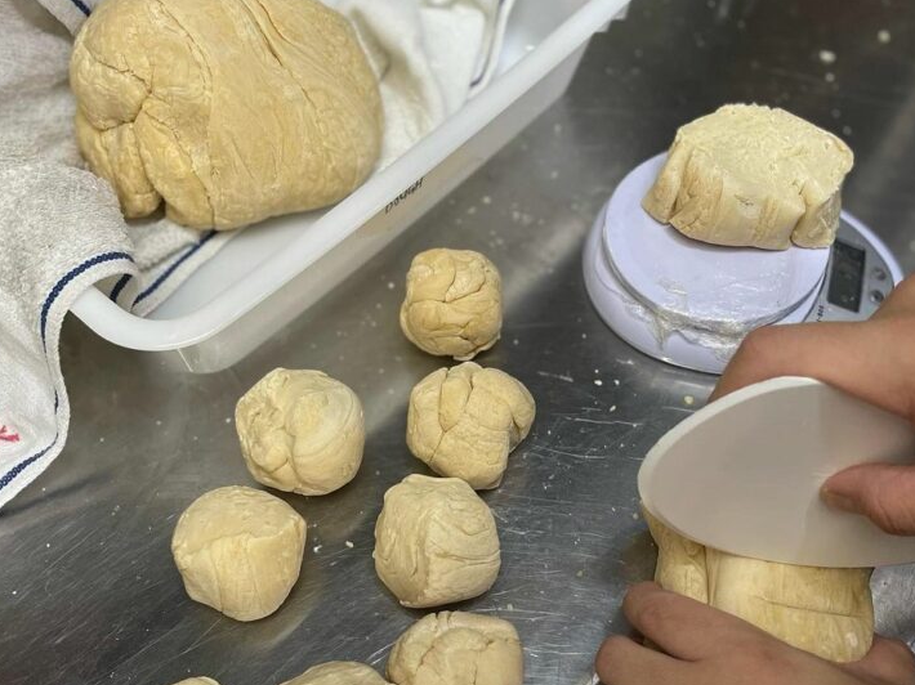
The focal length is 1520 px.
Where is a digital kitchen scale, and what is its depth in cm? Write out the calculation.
Location: (721, 282)
Opposite edges: (584, 274), (892, 287)
Apparent size = sqrt((892 - 584)^2 + (287 - 274)^2) = 308 px
Actual size: about 17.8 cm
Depth = focal length * actual size / apparent size = 1520 * 17.8 / 308 = 87.8 cm
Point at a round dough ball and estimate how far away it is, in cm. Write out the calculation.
Location: (223, 97)
Opposite edges: (71, 66), (379, 131)
Apparent size = sqrt((379 - 71)^2 + (131 - 66)^2) = 315 px
Actual size: about 17.2 cm
Depth = focal length * actual size / apparent size = 1520 * 17.2 / 315 = 83.0 cm
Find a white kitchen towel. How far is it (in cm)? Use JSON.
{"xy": [416, 21], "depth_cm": 94.9}
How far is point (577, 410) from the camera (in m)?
0.902
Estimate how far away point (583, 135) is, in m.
1.006
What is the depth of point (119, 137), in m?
0.828
